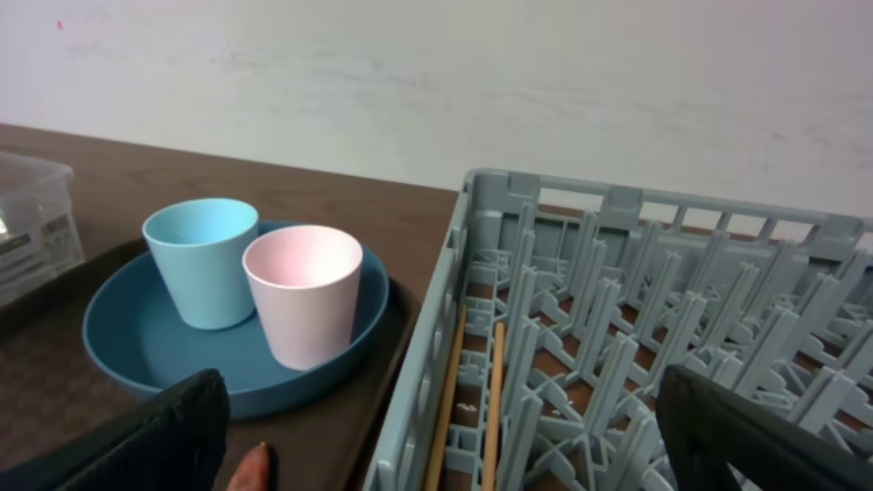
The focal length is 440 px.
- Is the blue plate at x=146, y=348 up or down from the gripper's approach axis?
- down
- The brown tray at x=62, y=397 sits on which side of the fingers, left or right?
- left
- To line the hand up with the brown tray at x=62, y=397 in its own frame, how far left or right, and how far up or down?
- left: 239 mm, down: 136 mm
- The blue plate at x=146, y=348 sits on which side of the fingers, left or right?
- left
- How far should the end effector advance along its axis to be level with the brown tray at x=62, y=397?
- 141 mm
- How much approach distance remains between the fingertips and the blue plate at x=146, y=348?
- 180 mm
